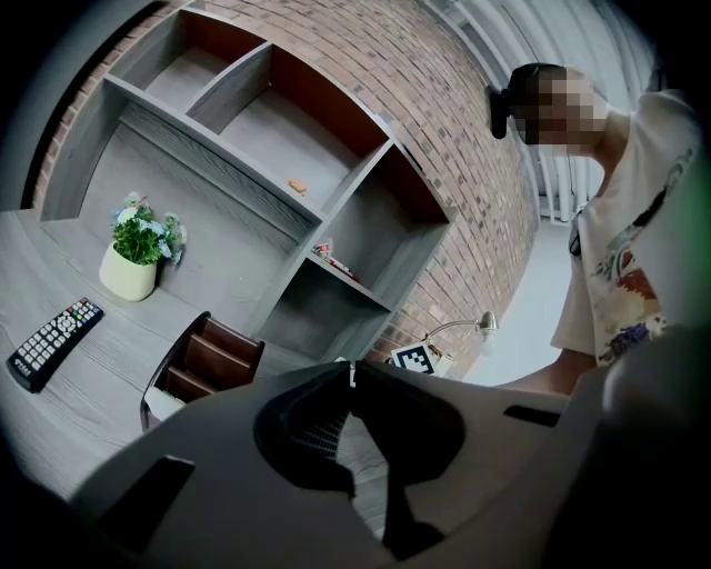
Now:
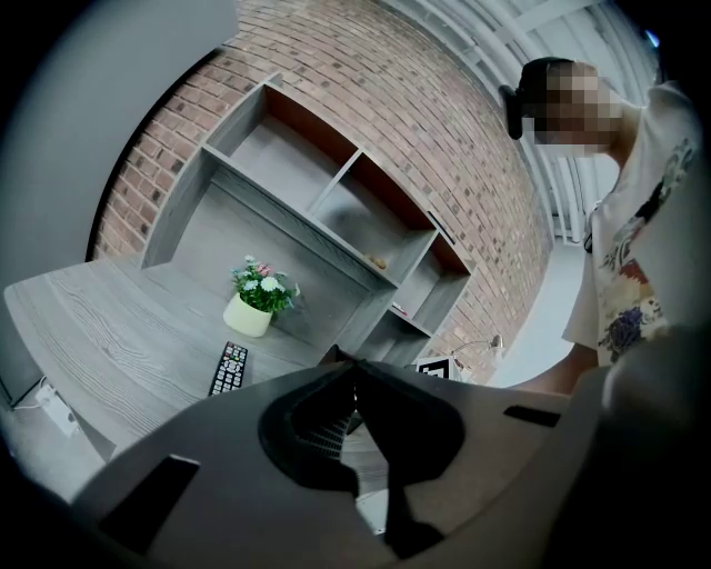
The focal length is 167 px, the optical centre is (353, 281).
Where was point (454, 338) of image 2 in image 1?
[430, 318]
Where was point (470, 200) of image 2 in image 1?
[446, 143]
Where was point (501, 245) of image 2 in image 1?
[486, 207]
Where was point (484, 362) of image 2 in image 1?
[466, 348]
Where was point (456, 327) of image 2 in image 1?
[431, 304]
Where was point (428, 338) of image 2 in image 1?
[387, 313]
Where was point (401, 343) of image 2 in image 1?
[354, 322]
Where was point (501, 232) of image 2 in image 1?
[486, 192]
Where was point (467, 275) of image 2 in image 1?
[442, 224]
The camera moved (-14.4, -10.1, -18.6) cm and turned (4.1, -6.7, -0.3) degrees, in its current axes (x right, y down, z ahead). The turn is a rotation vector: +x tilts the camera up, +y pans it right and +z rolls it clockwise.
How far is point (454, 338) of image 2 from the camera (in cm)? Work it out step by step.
Match in image 1: (430, 318)
Lens distortion: too large to triangulate
Estimated depth ≈ 82.6 cm
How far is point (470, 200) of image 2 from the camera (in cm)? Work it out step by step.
Match in image 1: (446, 143)
Lens distortion: too large to triangulate
Estimated depth ≈ 64.5 cm
